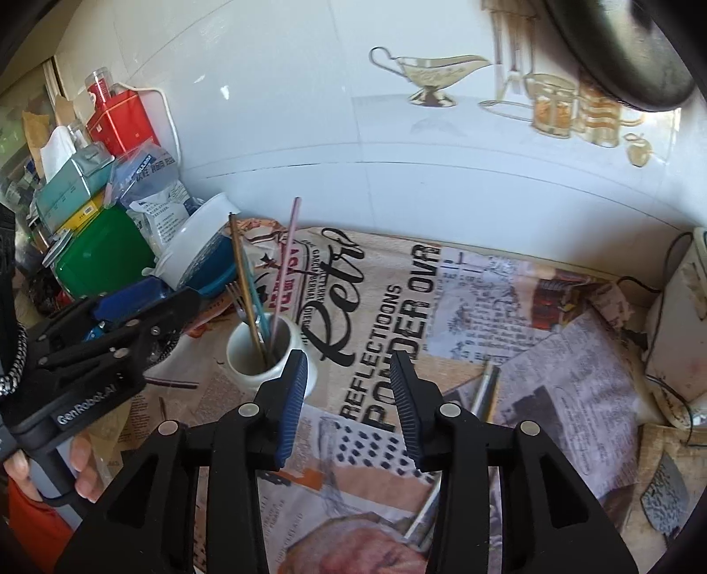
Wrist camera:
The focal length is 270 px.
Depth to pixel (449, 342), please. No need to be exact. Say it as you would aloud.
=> Thirty-three centimetres
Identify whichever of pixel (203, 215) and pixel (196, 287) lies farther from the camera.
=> Pixel (196, 287)
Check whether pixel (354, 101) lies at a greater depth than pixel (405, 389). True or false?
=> True
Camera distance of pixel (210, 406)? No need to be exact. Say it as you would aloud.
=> Thirty-three centimetres
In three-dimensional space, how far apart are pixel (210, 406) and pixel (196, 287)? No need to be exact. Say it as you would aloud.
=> Twenty-one centimetres
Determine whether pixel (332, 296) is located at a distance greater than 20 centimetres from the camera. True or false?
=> True
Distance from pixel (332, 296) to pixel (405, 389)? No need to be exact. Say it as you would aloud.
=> Thirty-three centimetres
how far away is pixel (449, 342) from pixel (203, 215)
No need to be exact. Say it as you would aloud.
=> Thirty-nine centimetres
